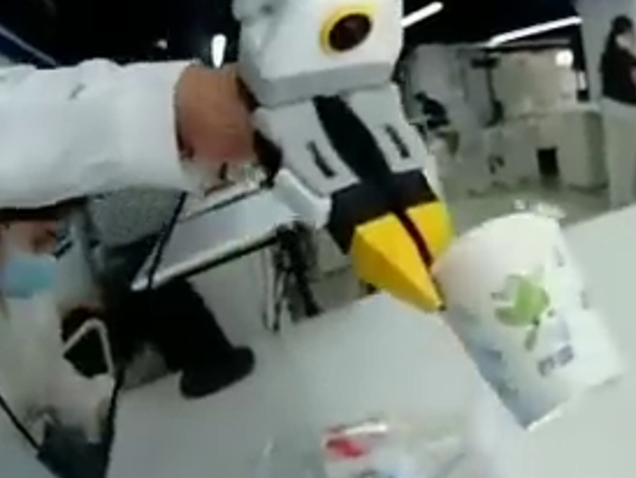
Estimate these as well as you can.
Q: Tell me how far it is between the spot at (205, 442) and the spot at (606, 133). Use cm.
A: 353.7
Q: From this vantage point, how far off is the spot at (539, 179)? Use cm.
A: 444.6
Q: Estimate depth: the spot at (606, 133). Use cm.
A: 307.4
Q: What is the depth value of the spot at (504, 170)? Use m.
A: 4.623
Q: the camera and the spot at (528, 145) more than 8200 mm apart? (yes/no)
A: No
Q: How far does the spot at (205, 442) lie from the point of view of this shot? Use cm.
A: 45.5
